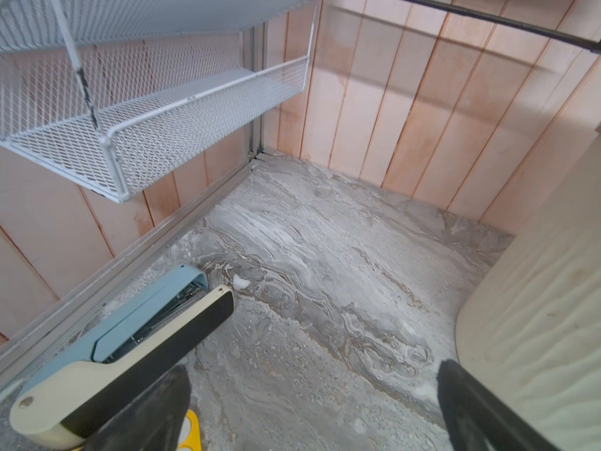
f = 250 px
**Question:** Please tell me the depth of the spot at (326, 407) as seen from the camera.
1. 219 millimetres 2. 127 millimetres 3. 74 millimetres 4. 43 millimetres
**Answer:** 1

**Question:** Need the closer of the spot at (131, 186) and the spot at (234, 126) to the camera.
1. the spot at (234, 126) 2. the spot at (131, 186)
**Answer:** 2

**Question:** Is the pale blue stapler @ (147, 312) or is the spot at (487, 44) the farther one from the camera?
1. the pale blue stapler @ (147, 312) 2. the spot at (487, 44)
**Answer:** 2

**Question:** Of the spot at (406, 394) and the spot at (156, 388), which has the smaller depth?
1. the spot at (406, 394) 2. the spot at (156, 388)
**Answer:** 2

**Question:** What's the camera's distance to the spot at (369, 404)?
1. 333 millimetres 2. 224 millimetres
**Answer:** 2

